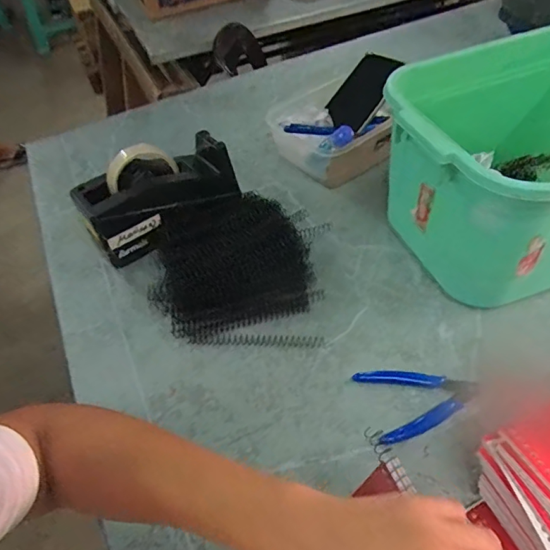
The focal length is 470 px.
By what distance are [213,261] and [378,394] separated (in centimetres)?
24.8

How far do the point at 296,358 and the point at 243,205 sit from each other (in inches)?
9.77

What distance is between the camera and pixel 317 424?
0.456 meters

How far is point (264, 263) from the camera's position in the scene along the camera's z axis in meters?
0.582

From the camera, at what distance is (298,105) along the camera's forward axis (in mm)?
739

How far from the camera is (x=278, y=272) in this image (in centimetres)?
57.7

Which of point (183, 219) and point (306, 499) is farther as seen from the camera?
point (183, 219)

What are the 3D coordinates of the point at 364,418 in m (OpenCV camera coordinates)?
(0.086, 0.139, 0.452)

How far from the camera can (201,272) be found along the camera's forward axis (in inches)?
22.50

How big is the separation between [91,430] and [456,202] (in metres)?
0.381

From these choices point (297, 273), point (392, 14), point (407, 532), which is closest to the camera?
point (407, 532)

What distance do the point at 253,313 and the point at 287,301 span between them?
0.144ft

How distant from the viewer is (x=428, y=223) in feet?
1.730

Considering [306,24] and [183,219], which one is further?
[306,24]

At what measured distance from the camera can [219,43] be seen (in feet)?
4.559

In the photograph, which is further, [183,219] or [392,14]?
[392,14]

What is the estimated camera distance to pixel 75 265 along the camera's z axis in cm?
67.0

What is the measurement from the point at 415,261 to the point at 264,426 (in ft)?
0.913

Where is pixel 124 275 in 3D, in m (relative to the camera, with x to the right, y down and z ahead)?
(-0.201, 0.001, 0.630)

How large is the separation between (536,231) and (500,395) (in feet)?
0.530

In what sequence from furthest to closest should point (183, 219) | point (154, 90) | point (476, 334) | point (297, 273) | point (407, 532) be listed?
point (154, 90), point (183, 219), point (297, 273), point (476, 334), point (407, 532)

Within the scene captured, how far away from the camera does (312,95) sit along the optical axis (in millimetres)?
751

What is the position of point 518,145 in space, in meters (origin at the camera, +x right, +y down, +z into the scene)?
(0.344, -0.184, 0.664)
